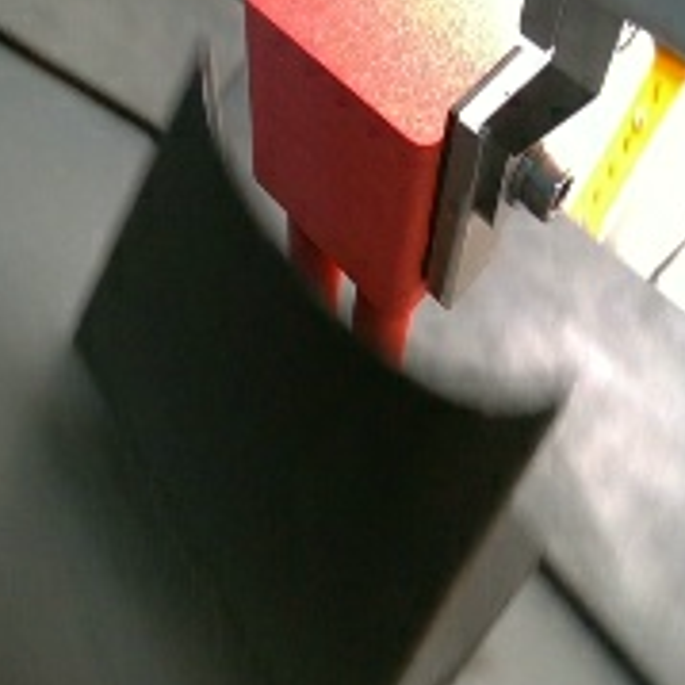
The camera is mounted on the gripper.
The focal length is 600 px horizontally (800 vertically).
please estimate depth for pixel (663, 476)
34.6 centimetres

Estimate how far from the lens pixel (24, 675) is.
9.5 centimetres

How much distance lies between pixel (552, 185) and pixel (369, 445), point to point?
5.2 centimetres

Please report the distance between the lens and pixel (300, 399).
13.4 centimetres

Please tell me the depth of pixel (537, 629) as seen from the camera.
26.2 centimetres

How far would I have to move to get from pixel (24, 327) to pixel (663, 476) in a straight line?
33.2 centimetres

